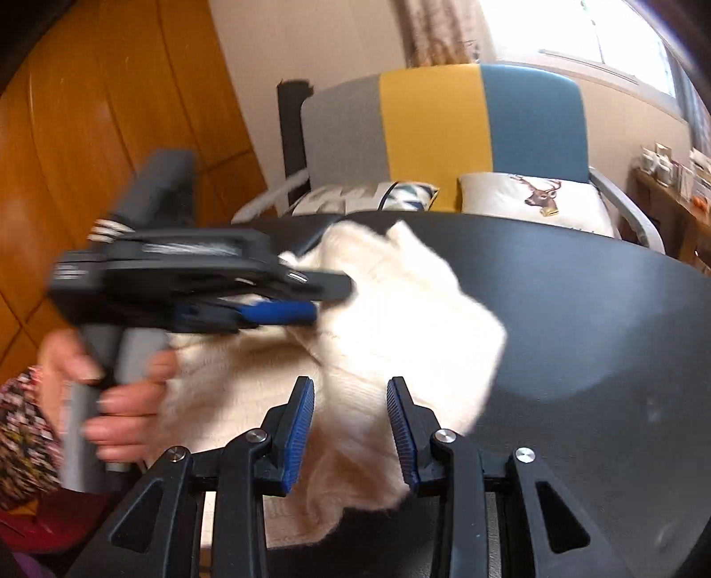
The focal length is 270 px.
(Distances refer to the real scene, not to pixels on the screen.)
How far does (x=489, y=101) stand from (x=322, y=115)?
0.668 meters

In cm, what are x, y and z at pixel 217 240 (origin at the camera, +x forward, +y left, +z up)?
(11.4, 6.3, 3.2)

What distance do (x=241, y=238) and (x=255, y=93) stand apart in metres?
1.642

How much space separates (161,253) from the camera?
0.326ft

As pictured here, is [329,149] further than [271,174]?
No

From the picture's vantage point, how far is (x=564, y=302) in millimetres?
243

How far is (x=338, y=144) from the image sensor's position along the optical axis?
97.1 cm

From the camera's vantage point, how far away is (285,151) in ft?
3.795

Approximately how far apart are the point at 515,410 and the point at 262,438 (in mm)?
194

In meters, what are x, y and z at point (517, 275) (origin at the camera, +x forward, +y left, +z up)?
(0.294, -0.207, 0.042)

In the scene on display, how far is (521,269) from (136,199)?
0.395 m

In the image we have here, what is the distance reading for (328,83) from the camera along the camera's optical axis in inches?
39.06

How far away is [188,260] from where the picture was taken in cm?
10.3

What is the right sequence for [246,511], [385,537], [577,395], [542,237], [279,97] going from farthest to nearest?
[279,97], [542,237], [577,395], [385,537], [246,511]

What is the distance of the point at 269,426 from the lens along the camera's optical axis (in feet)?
0.272

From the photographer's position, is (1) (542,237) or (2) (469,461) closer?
(2) (469,461)

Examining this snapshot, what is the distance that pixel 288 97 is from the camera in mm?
985

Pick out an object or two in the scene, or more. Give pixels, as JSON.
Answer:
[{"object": "black table", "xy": [600, 320]}, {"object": "cream sweater", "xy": [400, 320]}]
